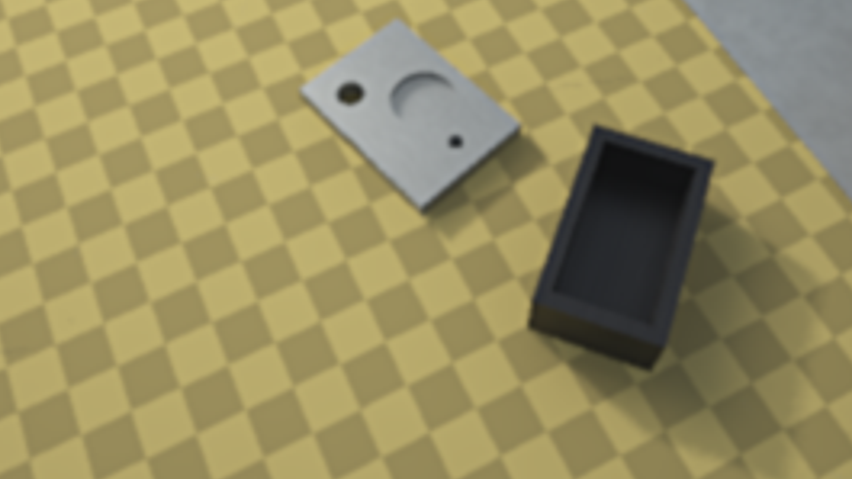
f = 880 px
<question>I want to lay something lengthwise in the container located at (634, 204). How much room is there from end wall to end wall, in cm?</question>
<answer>7.7</answer>
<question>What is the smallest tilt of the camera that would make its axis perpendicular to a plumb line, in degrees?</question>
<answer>65</answer>
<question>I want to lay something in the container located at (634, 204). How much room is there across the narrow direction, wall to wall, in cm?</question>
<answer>4.2</answer>
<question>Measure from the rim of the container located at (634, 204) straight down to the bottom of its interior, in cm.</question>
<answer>2.7</answer>
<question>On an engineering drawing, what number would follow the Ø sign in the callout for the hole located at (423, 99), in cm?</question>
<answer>3.3</answer>
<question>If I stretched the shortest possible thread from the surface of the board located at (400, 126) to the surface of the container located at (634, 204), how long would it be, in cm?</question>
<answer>3.4</answer>
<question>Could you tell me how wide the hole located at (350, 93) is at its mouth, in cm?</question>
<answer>1.4</answer>
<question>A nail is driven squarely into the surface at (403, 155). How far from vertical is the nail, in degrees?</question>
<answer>1</answer>
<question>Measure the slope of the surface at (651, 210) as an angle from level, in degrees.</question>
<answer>0</answer>
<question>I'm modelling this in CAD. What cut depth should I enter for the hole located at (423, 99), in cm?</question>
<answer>0.4</answer>
